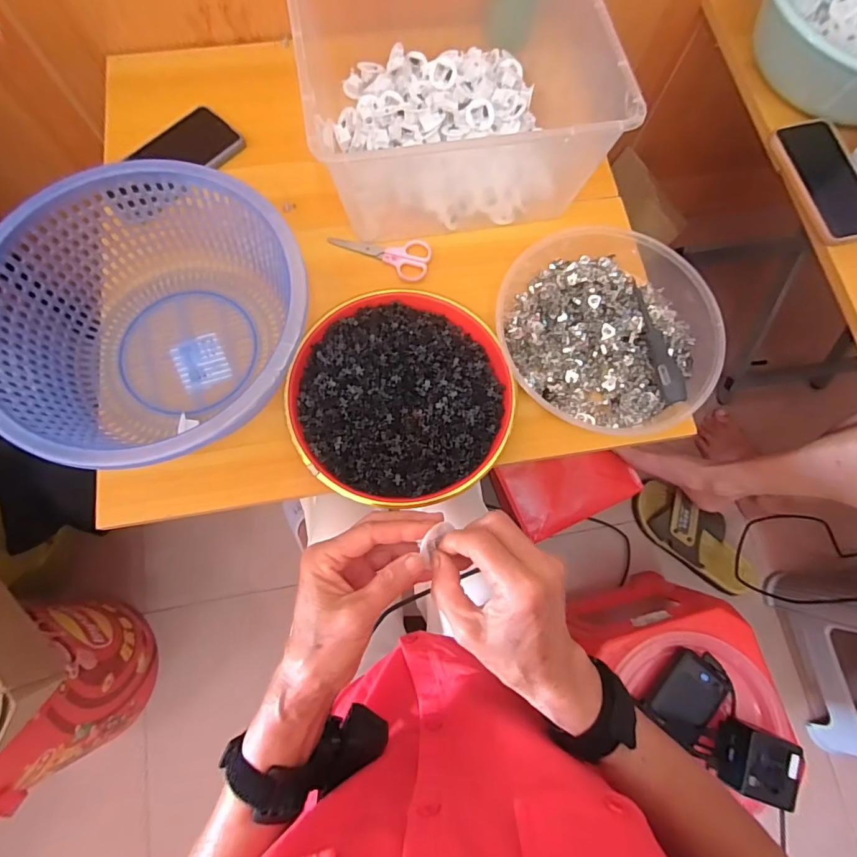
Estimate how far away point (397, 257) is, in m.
0.527
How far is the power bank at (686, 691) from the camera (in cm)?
61.5
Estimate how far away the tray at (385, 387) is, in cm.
47.2
